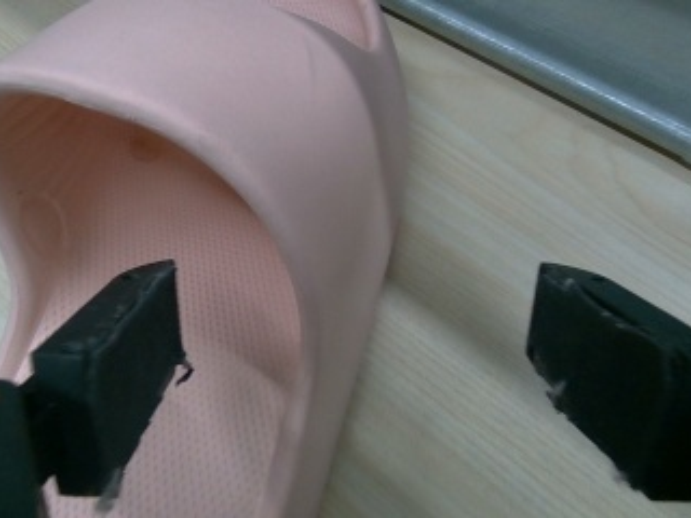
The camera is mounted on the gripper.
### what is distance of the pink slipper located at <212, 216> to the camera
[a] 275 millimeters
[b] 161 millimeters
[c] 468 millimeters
[b]

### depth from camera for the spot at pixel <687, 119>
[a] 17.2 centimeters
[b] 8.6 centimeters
[a]

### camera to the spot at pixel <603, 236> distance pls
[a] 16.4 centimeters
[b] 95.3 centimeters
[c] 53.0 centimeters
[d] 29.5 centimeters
[a]

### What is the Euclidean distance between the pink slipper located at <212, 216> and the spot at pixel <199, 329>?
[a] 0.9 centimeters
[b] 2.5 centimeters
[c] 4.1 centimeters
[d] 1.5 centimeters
[c]

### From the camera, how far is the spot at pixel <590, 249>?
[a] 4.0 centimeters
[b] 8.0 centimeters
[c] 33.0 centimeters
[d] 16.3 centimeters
[d]

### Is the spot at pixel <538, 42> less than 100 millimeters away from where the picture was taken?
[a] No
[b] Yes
[a]

